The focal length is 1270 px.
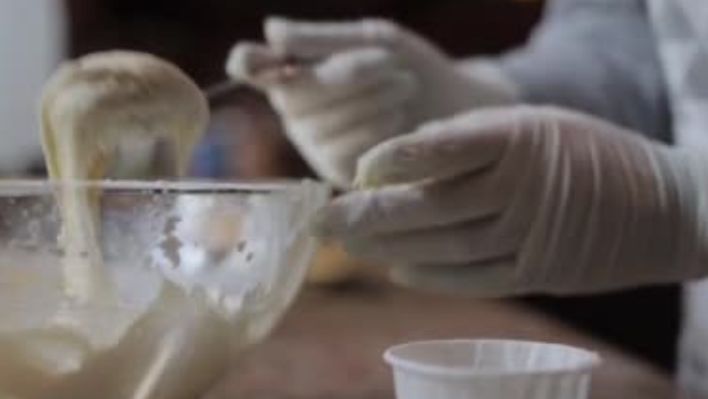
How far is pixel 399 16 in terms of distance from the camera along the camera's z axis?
4649 millimetres

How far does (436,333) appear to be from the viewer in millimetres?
1395

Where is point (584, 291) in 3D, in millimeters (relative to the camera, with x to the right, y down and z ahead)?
(157, 62, 861)

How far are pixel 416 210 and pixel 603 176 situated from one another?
0.12 meters

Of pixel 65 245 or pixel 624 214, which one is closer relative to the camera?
pixel 65 245

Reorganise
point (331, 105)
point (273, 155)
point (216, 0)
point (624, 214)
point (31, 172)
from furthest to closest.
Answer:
point (216, 0) > point (273, 155) > point (31, 172) > point (331, 105) > point (624, 214)

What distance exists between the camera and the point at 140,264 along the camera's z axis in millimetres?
671

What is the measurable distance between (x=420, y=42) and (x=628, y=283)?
0.32m

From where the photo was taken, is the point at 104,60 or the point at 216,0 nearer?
the point at 104,60

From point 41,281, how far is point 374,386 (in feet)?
1.51

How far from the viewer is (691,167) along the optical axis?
838mm

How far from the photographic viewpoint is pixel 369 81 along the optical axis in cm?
97

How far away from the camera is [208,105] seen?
2.45ft

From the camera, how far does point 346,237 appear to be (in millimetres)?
785

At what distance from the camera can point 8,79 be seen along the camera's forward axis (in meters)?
4.83

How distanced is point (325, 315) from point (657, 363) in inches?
35.7

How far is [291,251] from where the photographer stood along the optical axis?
29.5 inches

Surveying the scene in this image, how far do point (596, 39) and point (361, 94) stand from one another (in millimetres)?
385

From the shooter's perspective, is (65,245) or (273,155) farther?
(273,155)

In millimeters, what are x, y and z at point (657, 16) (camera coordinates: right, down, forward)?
(271, -164, 1139)

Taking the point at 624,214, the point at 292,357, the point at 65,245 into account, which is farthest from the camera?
the point at 292,357

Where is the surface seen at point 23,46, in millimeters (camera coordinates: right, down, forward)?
(-1255, -580, 4828)

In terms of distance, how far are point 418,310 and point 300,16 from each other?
3.07 m
